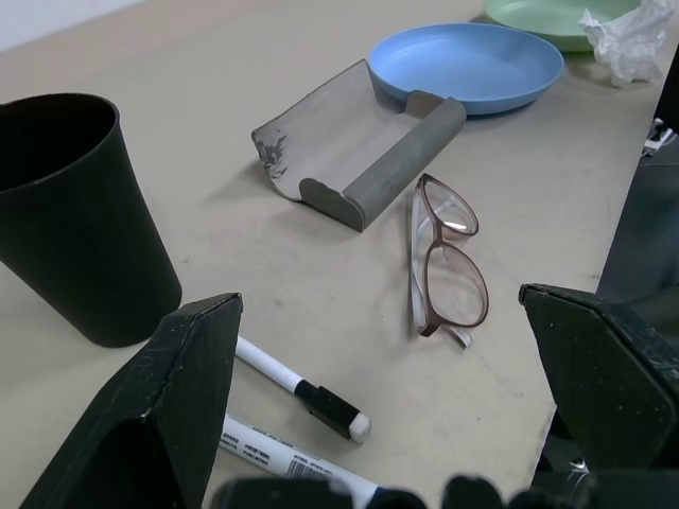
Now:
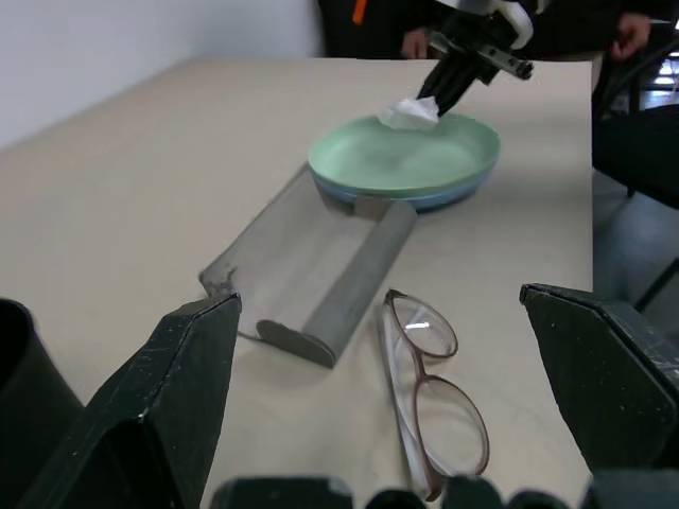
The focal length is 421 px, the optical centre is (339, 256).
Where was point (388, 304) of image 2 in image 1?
[420, 188]
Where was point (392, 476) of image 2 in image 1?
[396, 319]
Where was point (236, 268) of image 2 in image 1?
[286, 136]
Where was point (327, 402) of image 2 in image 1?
[350, 255]
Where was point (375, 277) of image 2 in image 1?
[413, 164]
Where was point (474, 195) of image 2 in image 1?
[526, 112]
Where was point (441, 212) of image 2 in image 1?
[489, 122]
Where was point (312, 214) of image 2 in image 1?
[364, 105]
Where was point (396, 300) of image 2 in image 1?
[428, 185]
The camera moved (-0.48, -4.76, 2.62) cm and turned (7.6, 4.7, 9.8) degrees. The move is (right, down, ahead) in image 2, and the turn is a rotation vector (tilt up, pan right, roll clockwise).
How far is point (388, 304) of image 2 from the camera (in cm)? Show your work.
Match in image 1: (420, 188)
Lens distortion: small
With the camera's turn undone = (420, 188) rotated by (-7.6, -4.7, -9.8) degrees = (376, 235)
Shift in y = 235 - 304 = -69 px
Pixels from centre = 235 - 256 = -21 px
Depth = (focal length * move down - pixels from centre * move ahead) / shift = (421 * (-4.76) - (-21) * 2.62) / (-69) = (-2003.96 - (-55.02)) / (-69) = -1948.94 / (-69) = 28.2 cm
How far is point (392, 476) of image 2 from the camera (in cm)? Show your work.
Match in image 1: (396, 319)
Lens distortion: small
With the camera's turn undone = (396, 319) rotated by (-7.6, -4.7, -9.8) degrees = (377, 369)
Shift in y = 369 - 476 = -107 px
Pixels from centre = 369 - 256 = 113 px
Depth = (focal length * move down - pixels from centre * move ahead) / shift = (421 * (-4.76) - 113 * 2.62) / (-107) = (-2003.96 - 296.06) / (-107) = -2300.02 / (-107) = 21.5 cm
